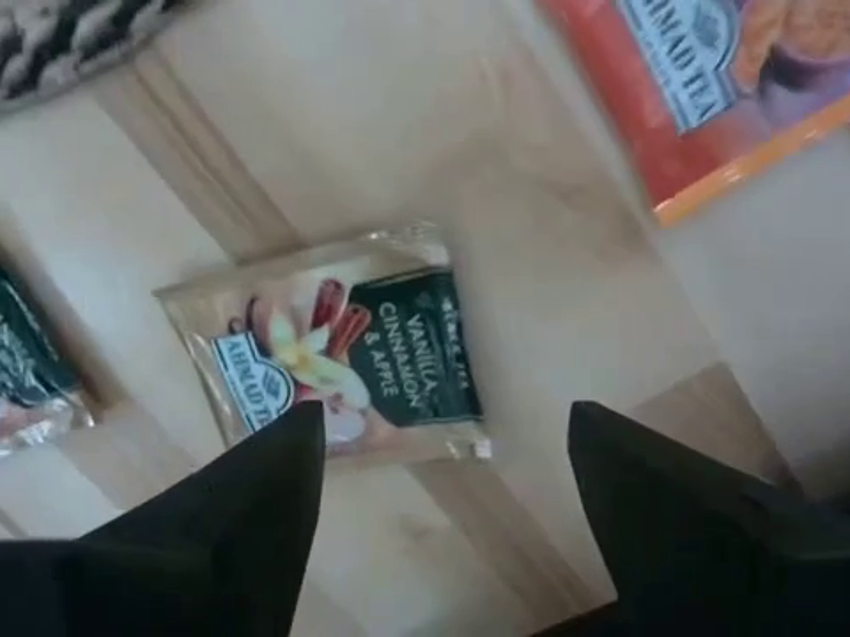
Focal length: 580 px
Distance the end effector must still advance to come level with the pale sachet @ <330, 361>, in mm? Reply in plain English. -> Still 46 millimetres.
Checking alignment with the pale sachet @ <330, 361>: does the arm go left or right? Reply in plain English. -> Confirmed: left.
